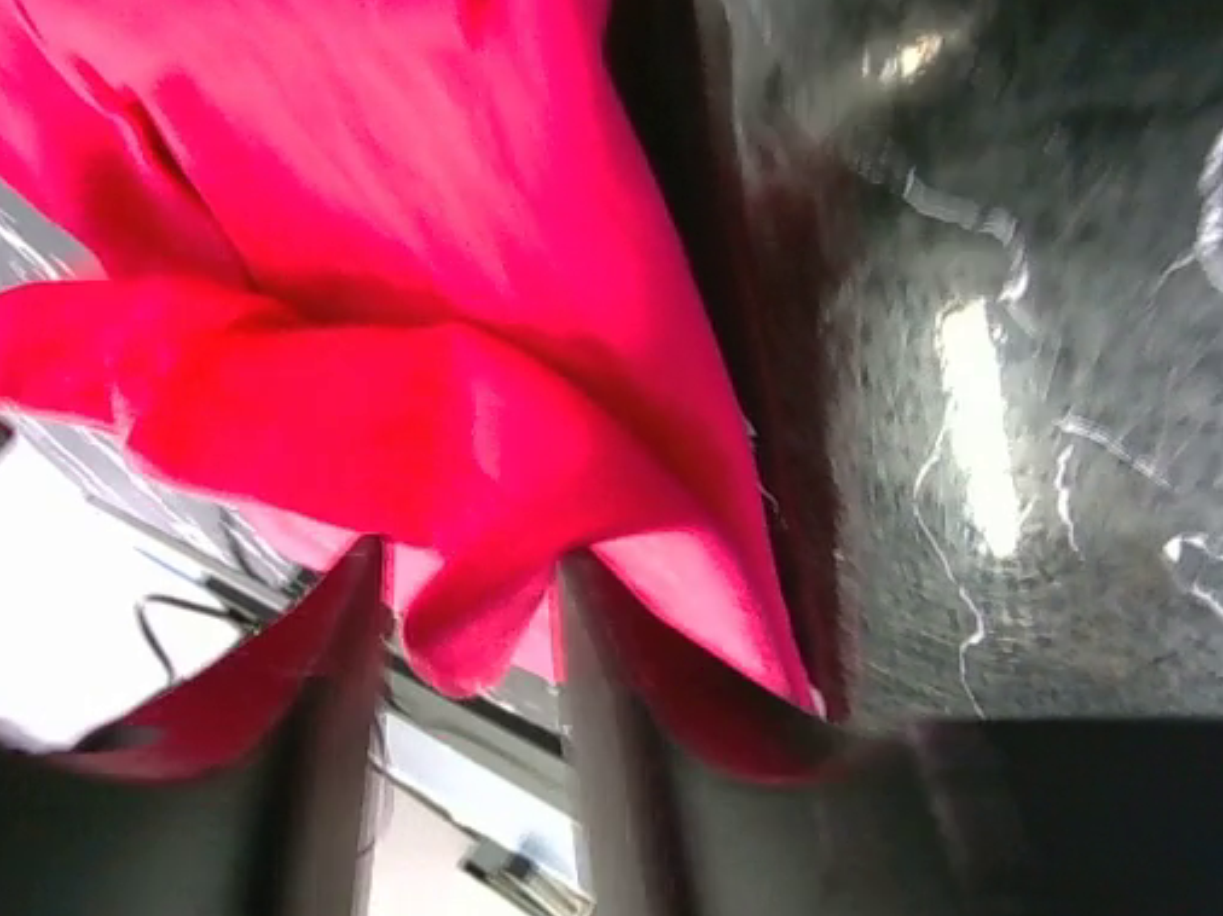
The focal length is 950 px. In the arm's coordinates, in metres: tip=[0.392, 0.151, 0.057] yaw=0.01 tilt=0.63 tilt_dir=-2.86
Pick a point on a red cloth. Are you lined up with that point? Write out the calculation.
Red cloth: pixel (291, 71)
Where the gripper would land if lowered vertically: (469, 549)
Error right in the image ≈ -0.058 m
Error up in the image ≈ 0.042 m
Image right, in the arm's axes = (cos(yaw), sin(yaw)) = (cos(0.01), sin(0.01)) = (1.000, 0.010)
Image up, in the arm's axes = (-sin(yaw), cos(yaw)) = (-0.010, 1.000)
Move = error right × image right + error up × image up = -0.058 × (1.000, 0.010) + 0.042 × (-0.010, 1.000) = (-0.058, 0.041) m
New position = tip + move = (0.392, 0.151) + (-0.058, 0.041) = (0.334, 0.192) m
Length of the move = √((-0.058)² + 0.041²) = 0.071 m
Lined up (within 0.02 m)? 0.071 ≥ 0.02, so no
